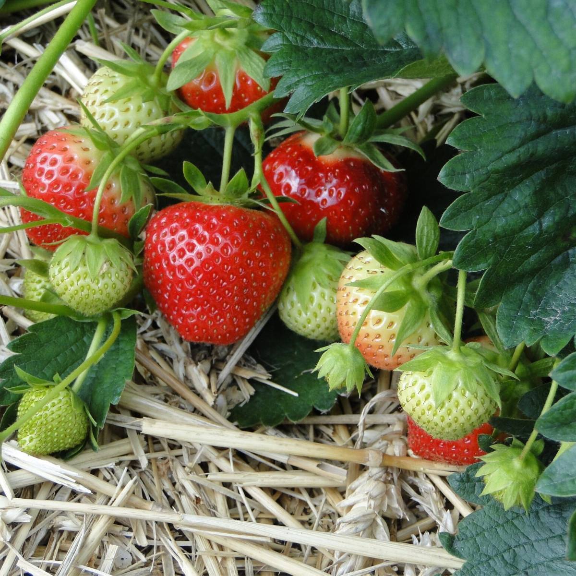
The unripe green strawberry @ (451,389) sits 25.6 cm from the camera.
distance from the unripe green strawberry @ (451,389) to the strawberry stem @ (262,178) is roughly 7.4 cm
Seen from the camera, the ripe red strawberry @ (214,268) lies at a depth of 28.9 cm.
